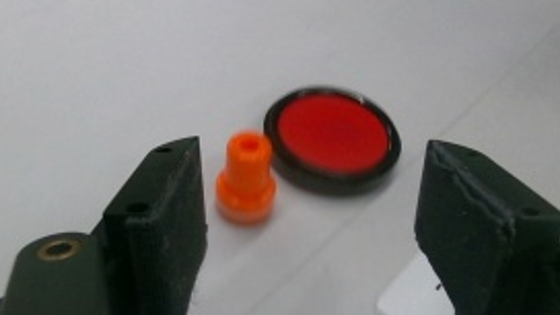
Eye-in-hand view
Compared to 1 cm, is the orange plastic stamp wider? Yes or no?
Yes

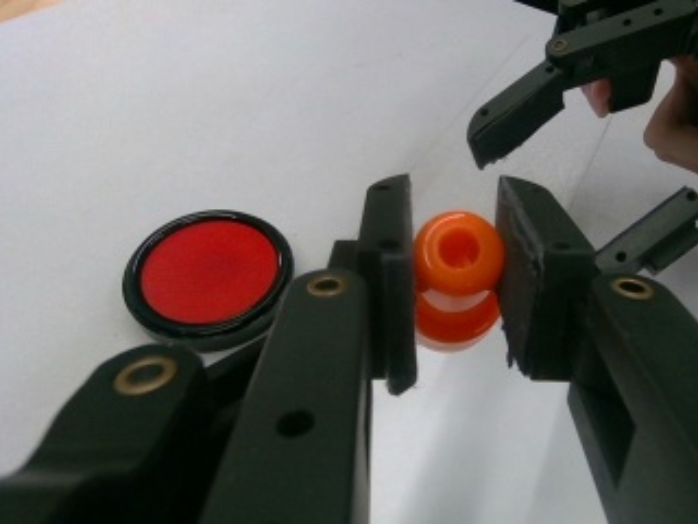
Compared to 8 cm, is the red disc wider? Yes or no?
No

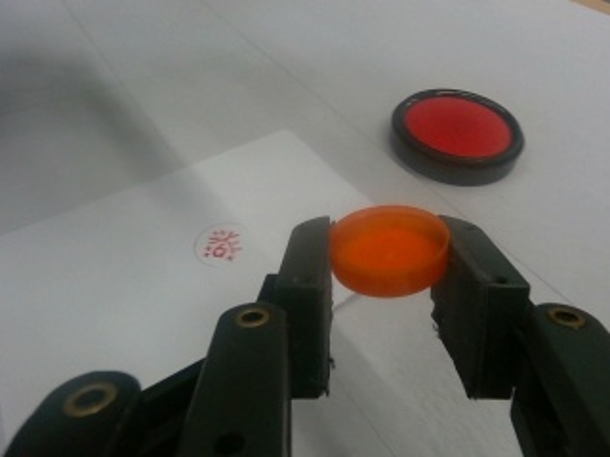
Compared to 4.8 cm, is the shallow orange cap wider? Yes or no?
No

